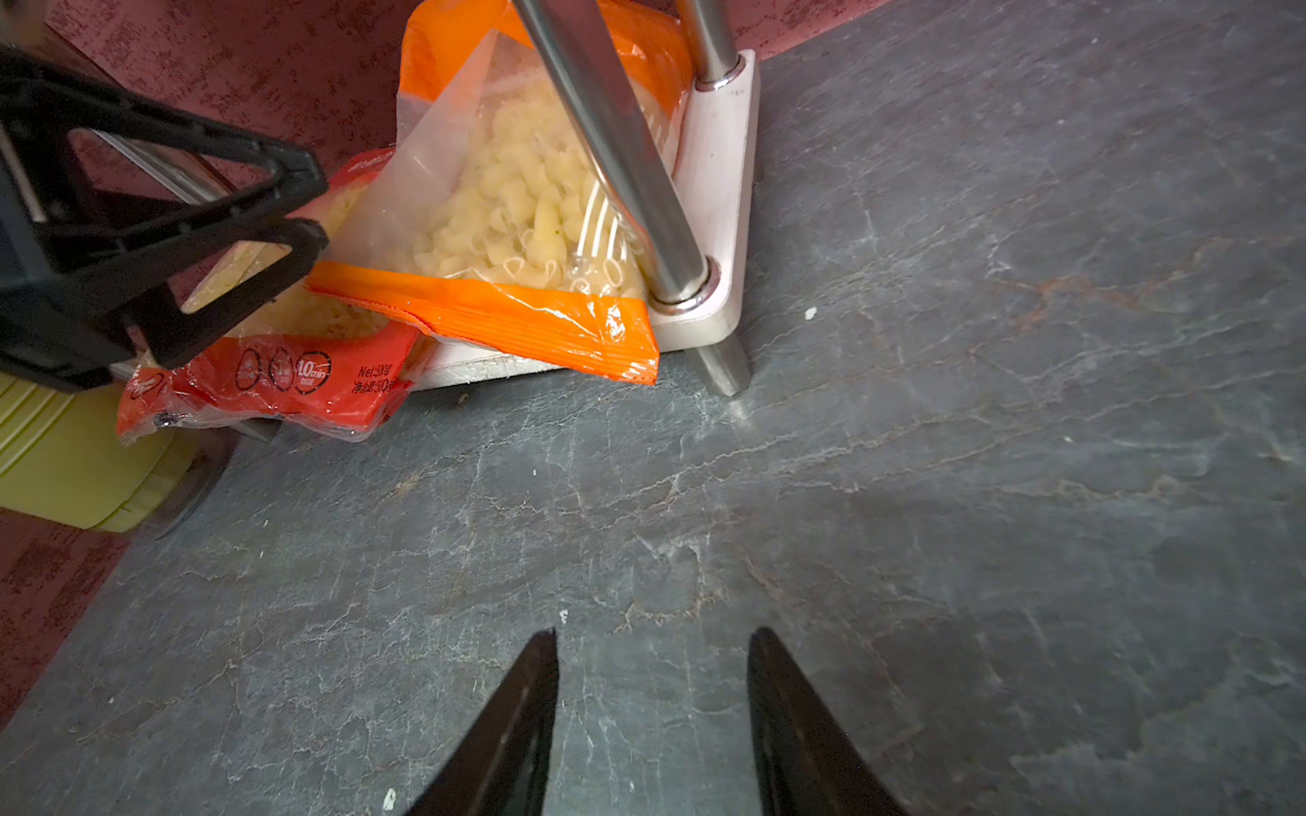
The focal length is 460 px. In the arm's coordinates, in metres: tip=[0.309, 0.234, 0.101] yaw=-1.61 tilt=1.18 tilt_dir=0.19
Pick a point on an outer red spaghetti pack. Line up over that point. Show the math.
Outer red spaghetti pack: at (315, 364)
Spot straight below the gripper: (765, 704)
Error right in the picture: about -0.180 m
Error up in the picture: about 0.139 m
Picture right, in the arm's axes = (cos(yaw), sin(yaw)) = (cos(-1.61), sin(-1.61)) = (-0.039, -0.999)
Picture up, in the arm's axes = (-sin(yaw), cos(yaw)) = (0.999, -0.039)
Move = error right * picture right + error up * picture up = -0.180 * (-0.039, -0.999) + 0.139 * (0.999, -0.039) = (0.146, 0.174) m
Goal = tip + move = (0.309, 0.234) + (0.146, 0.174) = (0.455, 0.408) m
Length of the move = sqrt(0.146^2 + 0.174^2) = 0.227 m
Lined up before the move (within 0.02 m)? 0.227 >= 0.02, so no
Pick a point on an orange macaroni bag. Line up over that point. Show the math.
Orange macaroni bag: at (483, 245)
Spot straight below the gripper: (765, 704)
Error right in the picture: about -0.058 m
Error up in the picture: about 0.141 m
Picture right, in the arm's axes = (cos(yaw), sin(yaw)) = (cos(-1.61), sin(-1.61)) = (-0.039, -0.999)
Picture up, in the arm's axes = (-sin(yaw), cos(yaw)) = (0.999, -0.039)
Move = error right * picture right + error up * picture up = -0.058 * (-0.039, -0.999) + 0.141 * (0.999, -0.039) = (0.143, 0.052) m
Goal = tip + move = (0.309, 0.234) + (0.143, 0.052) = (0.452, 0.286) m
Length of the move = sqrt(0.143^2 + 0.052^2) = 0.152 m
Lined up before the move (within 0.02 m)? 0.152 >= 0.02, so no
